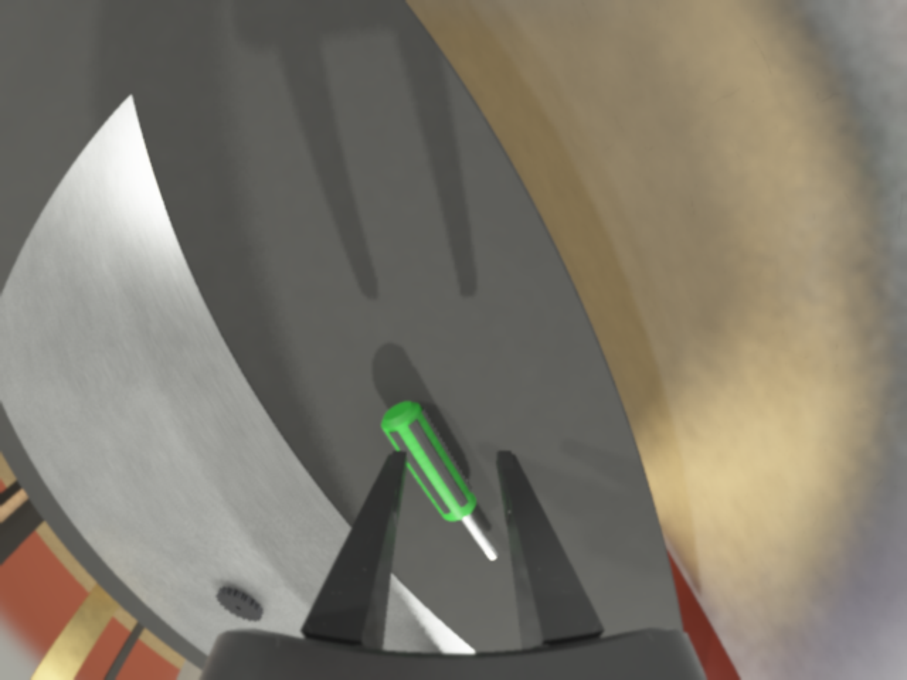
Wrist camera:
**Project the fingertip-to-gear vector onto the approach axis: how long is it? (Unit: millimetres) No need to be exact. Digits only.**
21

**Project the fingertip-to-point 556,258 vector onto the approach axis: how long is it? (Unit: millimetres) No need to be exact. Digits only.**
46

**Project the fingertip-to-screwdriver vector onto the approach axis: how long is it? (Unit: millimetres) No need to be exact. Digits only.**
19

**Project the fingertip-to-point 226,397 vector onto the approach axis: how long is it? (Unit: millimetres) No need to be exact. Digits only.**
40

